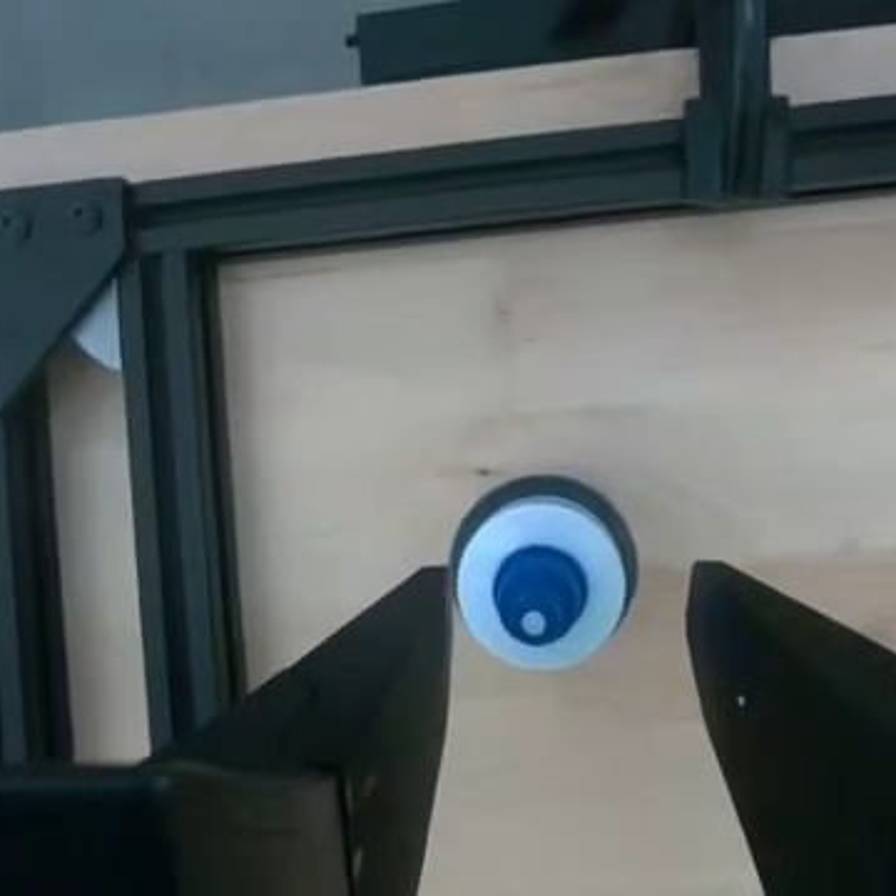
Q: Measure the gap from the fingertips to the upright blue-capped bottle at (541, 573). (Unit: mm) Digits only.
A: 17
